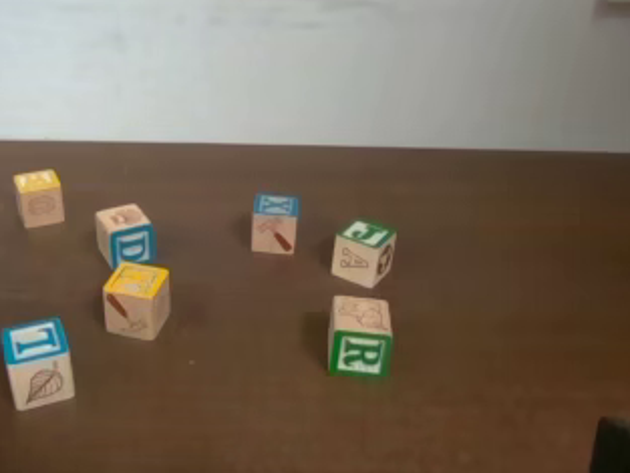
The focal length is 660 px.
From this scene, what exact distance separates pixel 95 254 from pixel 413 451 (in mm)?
247

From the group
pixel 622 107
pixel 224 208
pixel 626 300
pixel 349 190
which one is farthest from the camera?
pixel 622 107

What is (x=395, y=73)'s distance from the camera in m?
0.61

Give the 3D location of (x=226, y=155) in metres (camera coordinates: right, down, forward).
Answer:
(-0.083, -0.075, 0.601)

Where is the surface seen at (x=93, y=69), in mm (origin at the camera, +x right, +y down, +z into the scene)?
(-201, -152, 568)

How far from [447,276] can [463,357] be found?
0.08m

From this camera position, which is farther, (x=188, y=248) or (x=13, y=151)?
(x=13, y=151)

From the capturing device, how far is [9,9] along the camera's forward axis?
53.0 cm

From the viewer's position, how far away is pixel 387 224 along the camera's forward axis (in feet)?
1.70

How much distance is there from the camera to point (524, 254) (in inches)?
19.57

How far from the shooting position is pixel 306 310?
0.41 m

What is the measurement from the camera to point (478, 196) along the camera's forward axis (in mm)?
574

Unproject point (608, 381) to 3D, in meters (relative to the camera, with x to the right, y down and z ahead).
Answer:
(0.158, 0.079, 0.386)

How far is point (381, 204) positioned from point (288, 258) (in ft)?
0.39

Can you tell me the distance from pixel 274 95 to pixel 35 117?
22.7cm

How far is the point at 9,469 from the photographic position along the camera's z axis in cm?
28.4

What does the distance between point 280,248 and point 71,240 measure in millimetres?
151

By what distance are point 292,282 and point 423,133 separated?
10.88 inches

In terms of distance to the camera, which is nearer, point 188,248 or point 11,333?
point 11,333

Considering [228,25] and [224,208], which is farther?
[228,25]

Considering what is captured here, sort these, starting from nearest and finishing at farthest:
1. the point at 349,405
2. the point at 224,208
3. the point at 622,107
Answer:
the point at 349,405, the point at 224,208, the point at 622,107

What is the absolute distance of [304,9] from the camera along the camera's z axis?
0.57m

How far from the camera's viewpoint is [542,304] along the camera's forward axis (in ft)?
1.46
